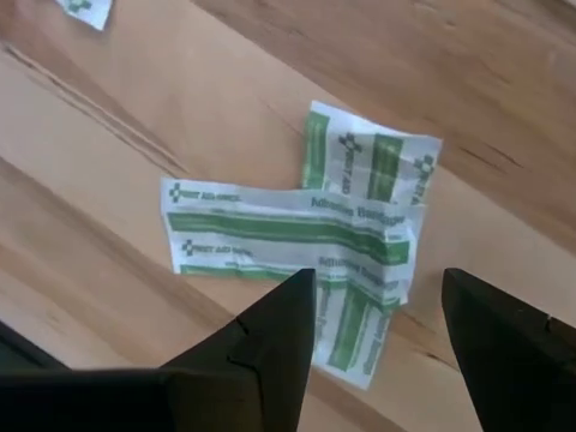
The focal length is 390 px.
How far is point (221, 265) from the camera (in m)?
0.134
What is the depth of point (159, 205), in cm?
13.2
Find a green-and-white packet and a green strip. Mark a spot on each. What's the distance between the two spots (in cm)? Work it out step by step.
Green-and-white packet: at (371, 162), depth: about 10.4 cm
Green strip: at (387, 144), depth: about 9.9 cm
Difference in the image plane: about 0.5 cm
Depth difference = 10.4 - 9.9 = 0.5 cm
Distance = sqrt(difference in the image plane^2 + depth difference^2) = sqrt(0.5^2 + 0.5^2) = 0.7 cm
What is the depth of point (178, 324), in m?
0.154
